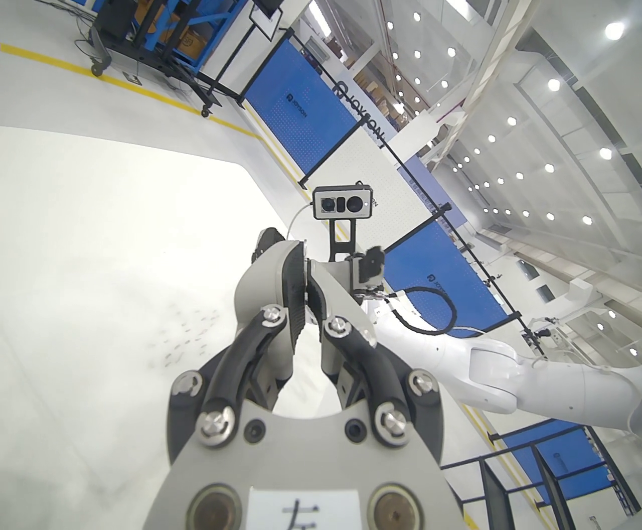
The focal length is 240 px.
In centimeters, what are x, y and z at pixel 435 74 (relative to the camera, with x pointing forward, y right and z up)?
(466.9, 253.4, 390.8)

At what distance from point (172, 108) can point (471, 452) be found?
4.53 metres

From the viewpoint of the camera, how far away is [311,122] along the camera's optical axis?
3.04 meters

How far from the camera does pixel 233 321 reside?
1.269 ft

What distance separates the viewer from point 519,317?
2710 millimetres

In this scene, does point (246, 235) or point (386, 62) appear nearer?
point (246, 235)

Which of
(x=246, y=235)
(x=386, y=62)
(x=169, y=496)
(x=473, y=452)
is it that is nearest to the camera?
(x=169, y=496)

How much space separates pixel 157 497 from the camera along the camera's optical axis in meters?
0.05

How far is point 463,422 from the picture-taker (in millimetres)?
2781

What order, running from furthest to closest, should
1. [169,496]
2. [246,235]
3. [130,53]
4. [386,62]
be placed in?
[386,62] > [130,53] > [246,235] > [169,496]

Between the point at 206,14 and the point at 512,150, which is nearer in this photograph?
the point at 206,14

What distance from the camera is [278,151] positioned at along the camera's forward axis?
329.9 centimetres

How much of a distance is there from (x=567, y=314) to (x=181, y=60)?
6.74m

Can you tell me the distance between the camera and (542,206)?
15.670 ft

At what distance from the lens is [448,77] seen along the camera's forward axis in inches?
174.03

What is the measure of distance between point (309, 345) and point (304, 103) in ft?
10.97

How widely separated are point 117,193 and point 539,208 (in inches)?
275.20

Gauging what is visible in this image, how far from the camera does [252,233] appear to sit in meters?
0.56

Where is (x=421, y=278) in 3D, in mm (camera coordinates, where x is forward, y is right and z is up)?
(3112, 1426, -165)

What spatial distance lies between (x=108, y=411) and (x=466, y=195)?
7036 mm

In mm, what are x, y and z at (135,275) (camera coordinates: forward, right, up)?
(304, -230, -13)

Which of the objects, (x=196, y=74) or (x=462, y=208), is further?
(x=462, y=208)

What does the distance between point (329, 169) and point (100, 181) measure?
10.142 ft
